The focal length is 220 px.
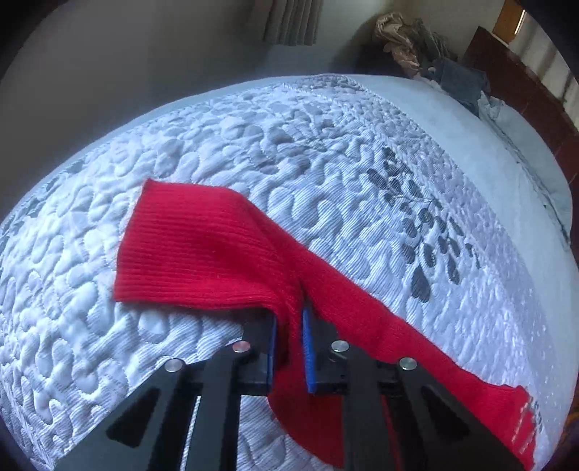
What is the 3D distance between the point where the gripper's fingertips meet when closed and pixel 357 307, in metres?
0.047

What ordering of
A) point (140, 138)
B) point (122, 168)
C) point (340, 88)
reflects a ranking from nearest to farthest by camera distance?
point (122, 168)
point (140, 138)
point (340, 88)

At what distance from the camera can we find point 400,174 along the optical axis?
0.236 meters

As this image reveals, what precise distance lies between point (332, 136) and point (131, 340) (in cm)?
27.0

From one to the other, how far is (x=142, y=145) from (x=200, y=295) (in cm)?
16.9

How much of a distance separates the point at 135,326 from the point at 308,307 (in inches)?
4.22

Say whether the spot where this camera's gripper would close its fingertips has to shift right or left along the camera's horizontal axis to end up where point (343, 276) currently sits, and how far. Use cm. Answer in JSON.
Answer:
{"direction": "right", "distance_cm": 3.7}

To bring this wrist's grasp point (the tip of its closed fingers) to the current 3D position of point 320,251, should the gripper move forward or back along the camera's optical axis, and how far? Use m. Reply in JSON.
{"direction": "forward", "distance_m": 0.034}

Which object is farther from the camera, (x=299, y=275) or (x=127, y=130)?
(x=127, y=130)

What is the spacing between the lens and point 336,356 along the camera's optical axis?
7.3 centimetres

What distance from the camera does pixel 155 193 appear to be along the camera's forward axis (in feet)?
0.428

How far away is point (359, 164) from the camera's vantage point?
8.72 inches

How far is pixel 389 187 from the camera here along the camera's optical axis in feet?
0.719

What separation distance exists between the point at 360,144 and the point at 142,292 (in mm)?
266

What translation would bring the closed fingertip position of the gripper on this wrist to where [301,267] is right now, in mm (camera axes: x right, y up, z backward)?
(8, 22, -7)

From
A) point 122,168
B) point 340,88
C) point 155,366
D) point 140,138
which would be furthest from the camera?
point 340,88

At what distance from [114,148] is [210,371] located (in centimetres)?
23.4

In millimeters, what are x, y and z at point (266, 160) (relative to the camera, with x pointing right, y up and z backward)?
(-20, 77, -188)

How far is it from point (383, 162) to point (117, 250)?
28.1cm

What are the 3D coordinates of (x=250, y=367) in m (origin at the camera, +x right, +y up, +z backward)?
(-0.014, -0.043, -0.071)

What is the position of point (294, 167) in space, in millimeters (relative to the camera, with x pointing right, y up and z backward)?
(5, 72, -193)

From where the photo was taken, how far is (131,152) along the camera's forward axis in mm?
162

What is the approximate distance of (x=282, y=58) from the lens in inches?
26.78

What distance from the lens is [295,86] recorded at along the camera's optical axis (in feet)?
0.953

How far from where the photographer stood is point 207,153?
0.579ft

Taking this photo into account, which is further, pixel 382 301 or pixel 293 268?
pixel 382 301

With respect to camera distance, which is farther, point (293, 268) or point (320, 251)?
point (320, 251)
